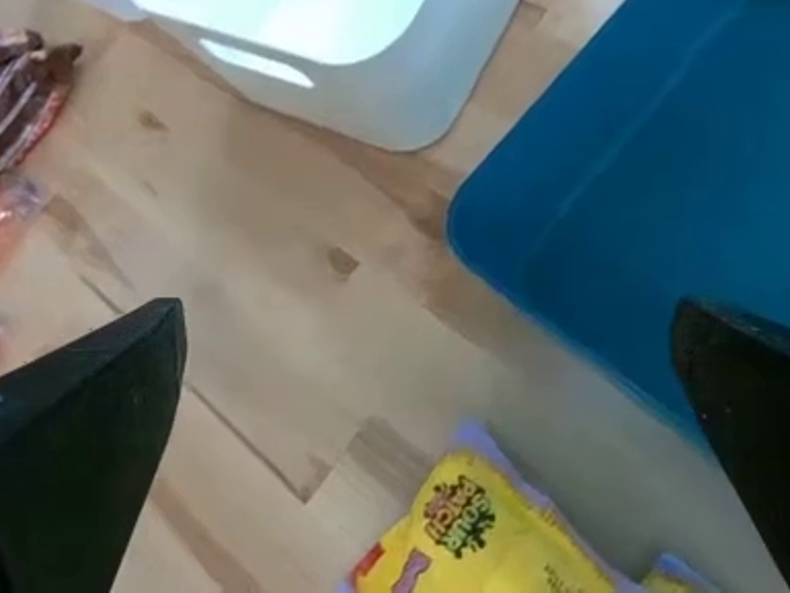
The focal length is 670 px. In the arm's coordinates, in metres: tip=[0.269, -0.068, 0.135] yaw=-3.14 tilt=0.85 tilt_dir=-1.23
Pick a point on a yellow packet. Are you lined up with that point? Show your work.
Yellow packet: at (485, 542)
Going straight down, the gripper lands at: (560, 434)
Offset right in the image ≈ -0.026 m
Offset up in the image ≈ -0.034 m
Image right, in the arm's axes = (cos(yaw), sin(yaw)) = (cos(-3.14), sin(-3.14)) = (-1.000, -0.002)
Image up, in the arm's axes = (-sin(yaw), cos(yaw)) = (0.002, -1.000)
Move = offset right × image right + offset up × image up = -0.026 × (-1.000, -0.002) + (-0.034) × (0.002, -1.000) = (0.026, 0.034) m
New position = tip + move = (0.269, -0.068) + (0.026, 0.034) = (0.295, -0.034) m
Distance to move = √(0.026² + 0.034²) = 0.043 m
Lined up (within 0.02 m)? 0.043 ≥ 0.02, so no
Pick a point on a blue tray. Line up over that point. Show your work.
Blue tray: at (772, 159)
Going straight down, the gripper lands at: (560, 434)
Offset right in the image ≈ 0.085 m
Offset up in the image ≈ 0.093 m
Image right, in the arm's axes = (cos(yaw), sin(yaw)) = (cos(-3.14), sin(-3.14)) = (-1.000, -0.002)
Image up, in the arm's axes = (-sin(yaw), cos(yaw)) = (0.002, -1.000)
Move = offset right × image right + offset up × image up = 0.085 × (-1.000, -0.002) + 0.093 × (0.002, -1.000) = (-0.085, -0.093) m
New position = tip + move = (0.269, -0.068) + (-0.085, -0.093) = (0.184, -0.161) m
Distance to move = √((-0.085)² + (-0.093)²) = 0.126 m
Lined up already (within 0.02 m)? 0.126 ≥ 0.02, so no
